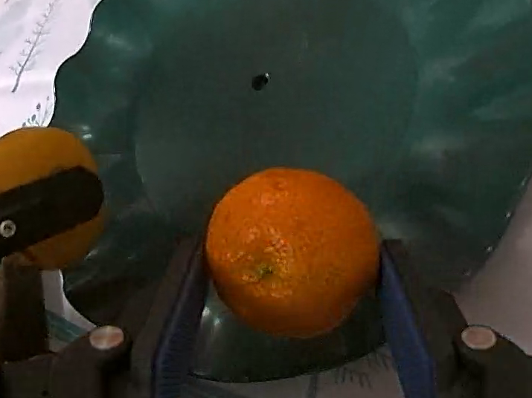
Prompt: From where the camera sits, is the green wavy plate at (353, 35) farther or closer than the small orange at (290, 239)?
Response: Farther.

Prompt: Measured from the small orange at (290, 239), is the green wavy plate at (353, 35) up or down in the camera frame?
Response: Up.

Prompt: In this wrist photo, which way must the green wavy plate at (353, 35) be shifted sideways to sit at the horizontal centre?
Response: Left.

Prompt: Is the small orange at (290, 239) less than 2 centimeters wide from edge to edge? Return a boolean.
Response: False

